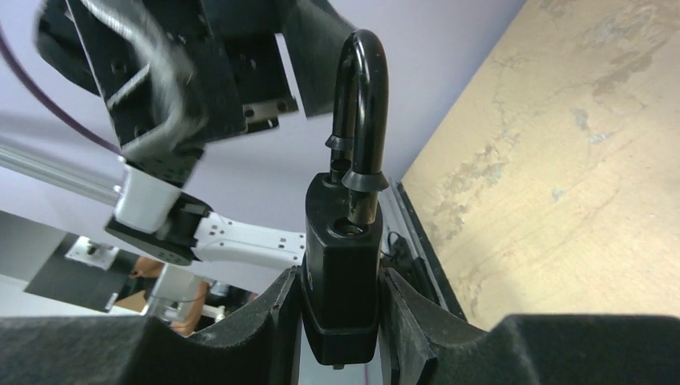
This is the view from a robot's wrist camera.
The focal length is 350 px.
The estimated depth of the spot at x=56, y=17 from the camera is 20.8cm.
Of the spot at x=623, y=215 and the spot at x=566, y=84, nearest the camera position is the spot at x=623, y=215.
The distance of the black padlock at x=341, y=257 from the spot at x=56, y=17 is about 24.0cm.
From where the picture was taken, the black padlock at x=341, y=257 is about 10.2cm away.
Relative to the camera, the spot at x=467, y=210 sits at a depth of 51.1cm.
Of the spot at x=313, y=215 and the spot at x=81, y=334, the one sitting further away is the spot at x=313, y=215.
